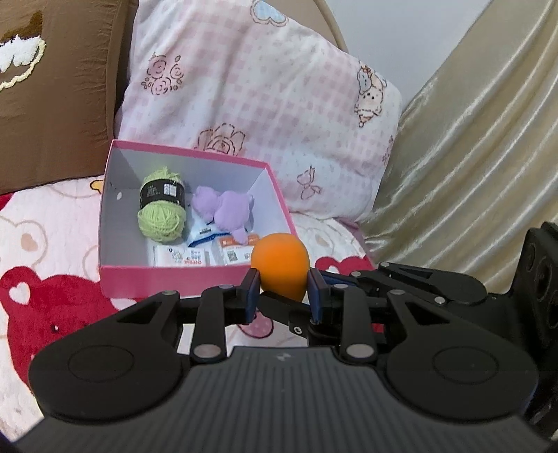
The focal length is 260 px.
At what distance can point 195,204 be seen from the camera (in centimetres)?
41.1

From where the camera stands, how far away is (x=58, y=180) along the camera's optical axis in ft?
1.054

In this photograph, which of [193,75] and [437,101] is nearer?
[193,75]

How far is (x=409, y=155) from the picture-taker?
0.851 meters

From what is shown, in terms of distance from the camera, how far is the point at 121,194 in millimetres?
392

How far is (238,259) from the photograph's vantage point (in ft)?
1.345

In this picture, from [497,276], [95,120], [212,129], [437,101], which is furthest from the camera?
[437,101]

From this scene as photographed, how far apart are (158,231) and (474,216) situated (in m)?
0.835

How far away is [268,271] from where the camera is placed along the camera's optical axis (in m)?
0.152

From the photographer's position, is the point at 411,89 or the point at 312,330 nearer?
the point at 312,330

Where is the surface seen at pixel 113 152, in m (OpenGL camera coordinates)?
(-0.255, 0.094, -0.328)

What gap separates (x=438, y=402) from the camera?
0.037 meters

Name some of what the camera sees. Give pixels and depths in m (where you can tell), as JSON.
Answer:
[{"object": "pink box", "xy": [174, 275], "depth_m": 0.283}, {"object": "green yarn ball", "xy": [160, 216], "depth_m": 0.342}, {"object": "bear-print bed cover", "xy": [42, 296]}, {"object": "gold curtain", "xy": [470, 156], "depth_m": 0.695}, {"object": "orange egg-shaped sponge", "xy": [280, 261], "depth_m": 0.153}, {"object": "purple plush", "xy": [227, 208], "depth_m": 0.426}]

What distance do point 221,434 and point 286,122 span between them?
0.497m

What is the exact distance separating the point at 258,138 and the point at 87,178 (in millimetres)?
332

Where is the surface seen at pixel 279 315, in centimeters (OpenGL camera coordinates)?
(-0.1, -5.7, -14.1)

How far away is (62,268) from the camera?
0.264m

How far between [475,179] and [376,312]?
81.9cm
